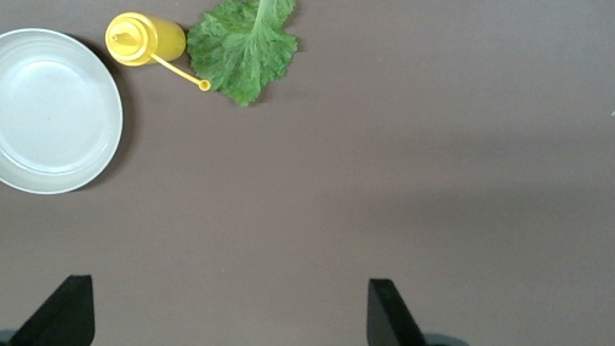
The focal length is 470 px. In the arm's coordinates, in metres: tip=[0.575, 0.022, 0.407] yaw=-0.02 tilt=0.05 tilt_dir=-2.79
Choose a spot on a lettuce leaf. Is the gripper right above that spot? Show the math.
Lettuce leaf: pixel (240, 49)
Where the gripper would land: (268, 122)
Error right in the image ≈ -0.030 m
Error up in the image ≈ 0.088 m
Image right, in the arm's axes = (cos(yaw), sin(yaw)) = (cos(-0.02), sin(-0.02)) = (1.000, -0.020)
Image up, in the arm's axes = (-sin(yaw), cos(yaw)) = (0.020, 1.000)
Move = error right · image right + error up · image up = -0.030 · (1.000, -0.020) + 0.088 · (0.020, 1.000) = (-0.028, 0.089) m
Target = tip + move = (0.575, 0.022) + (-0.028, 0.089) = (0.547, 0.111) m
Length of the move = √((-0.028)² + 0.089²) = 0.093 m
Lined up (within 0.02 m)? 0.093 ≥ 0.02, so no
